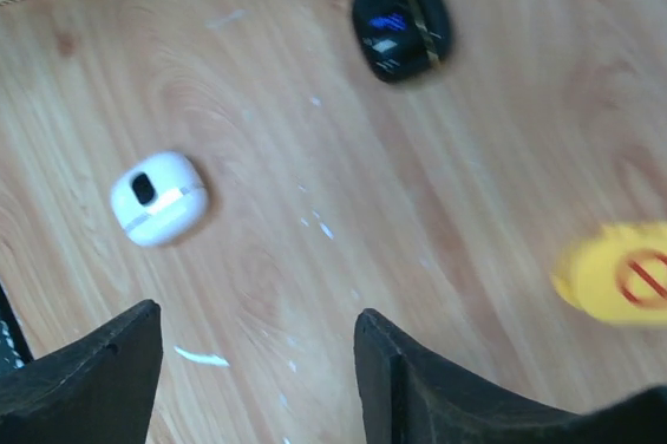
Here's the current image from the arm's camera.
Exceeds 30 mm in width: the white charging case? Yes.
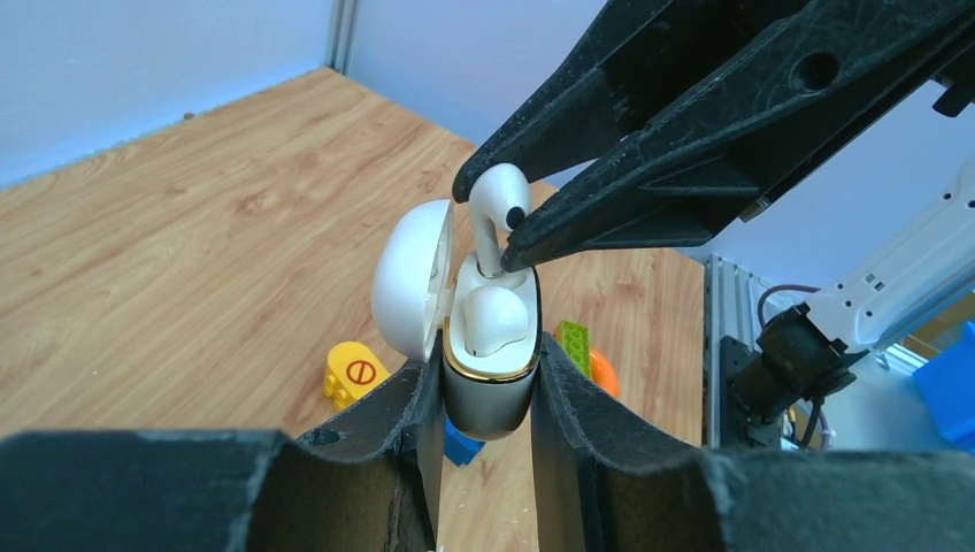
Exceeds 30 mm in width: the seated earbud at (496, 313)? No.
